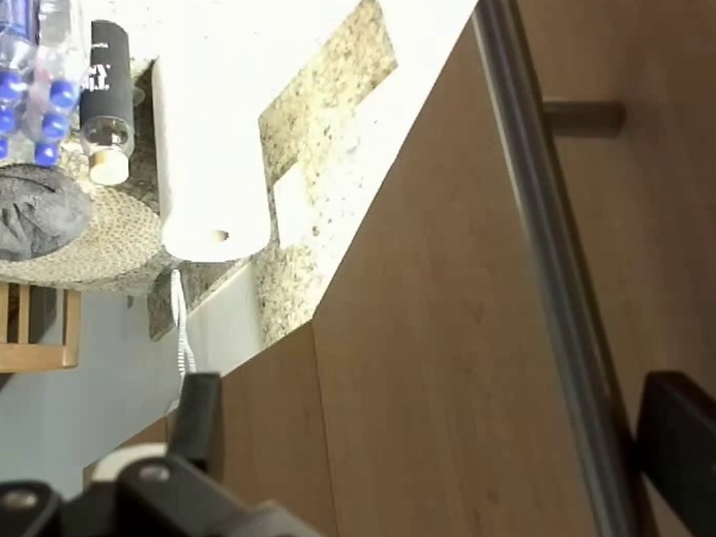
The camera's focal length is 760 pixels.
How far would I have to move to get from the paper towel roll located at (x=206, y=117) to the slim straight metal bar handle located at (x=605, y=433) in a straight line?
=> 100.8 centimeters.
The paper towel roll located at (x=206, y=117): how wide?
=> 15.2 centimeters.
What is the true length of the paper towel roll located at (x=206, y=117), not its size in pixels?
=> 31.3 centimeters.
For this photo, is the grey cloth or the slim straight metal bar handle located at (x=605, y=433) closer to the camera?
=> The slim straight metal bar handle.
